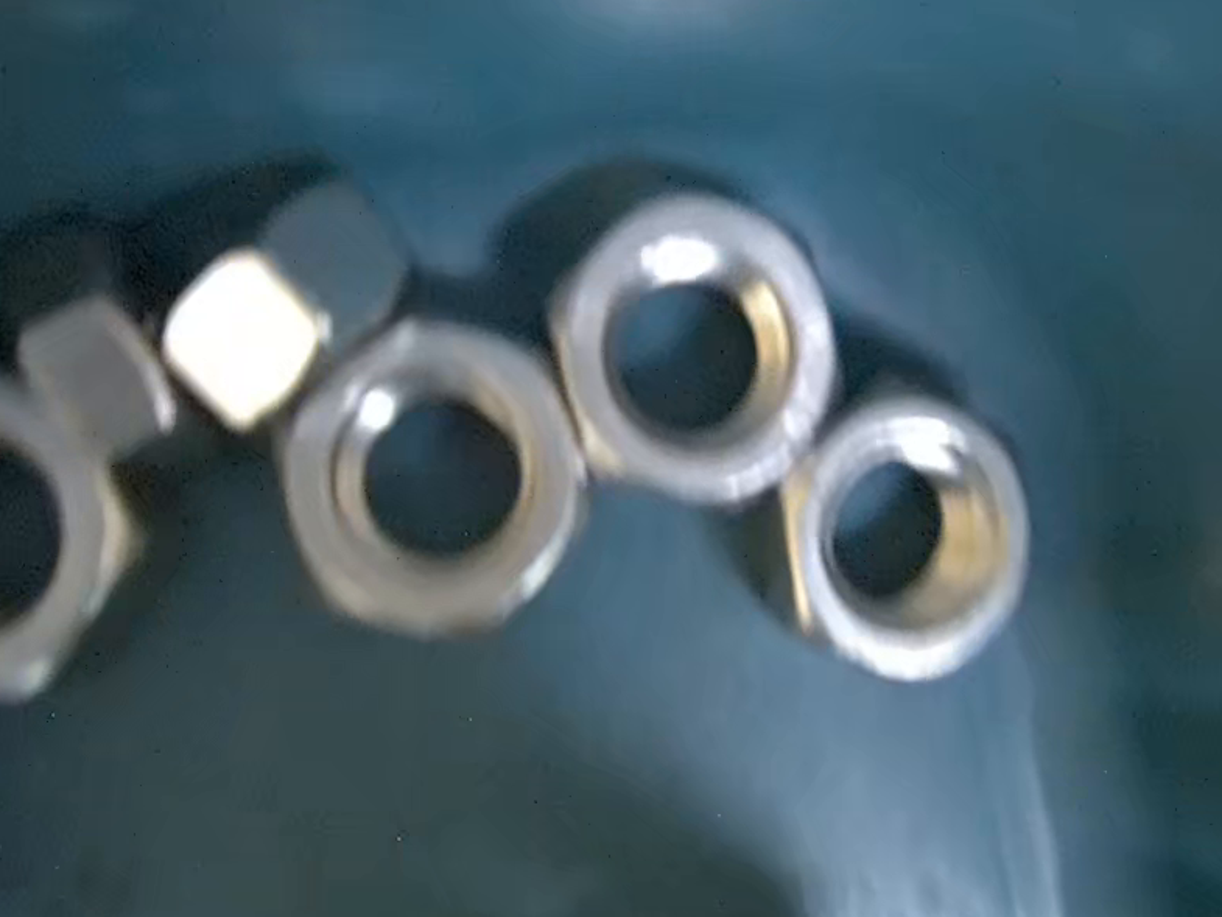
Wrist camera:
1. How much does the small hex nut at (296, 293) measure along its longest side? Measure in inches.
0.8 in.
